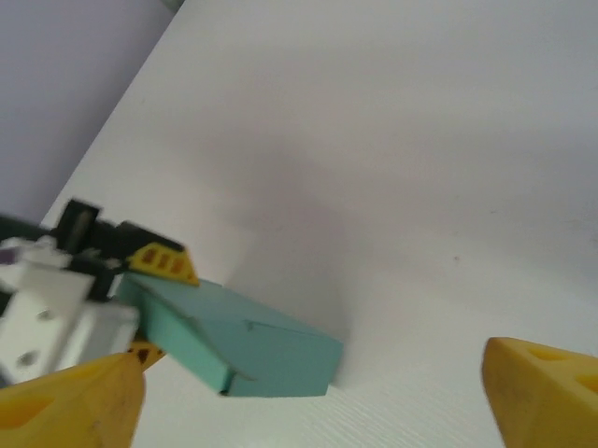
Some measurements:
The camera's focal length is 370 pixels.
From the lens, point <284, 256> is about 34.6 cm away.
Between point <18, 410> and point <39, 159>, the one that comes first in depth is point <18, 410>.
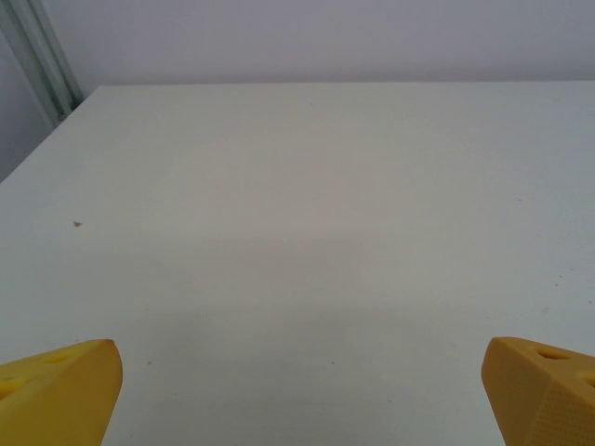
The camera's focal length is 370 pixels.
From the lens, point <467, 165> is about 30.2 cm away.
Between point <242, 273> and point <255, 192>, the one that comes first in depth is point <242, 273>.
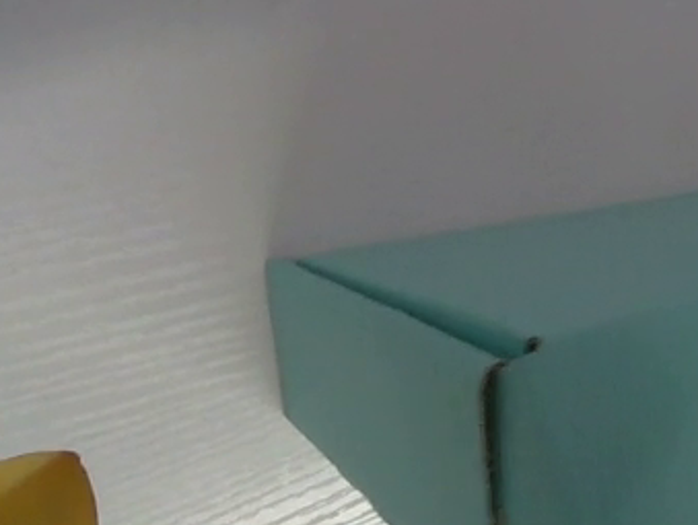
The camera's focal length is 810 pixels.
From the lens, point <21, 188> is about 17.3 cm away.
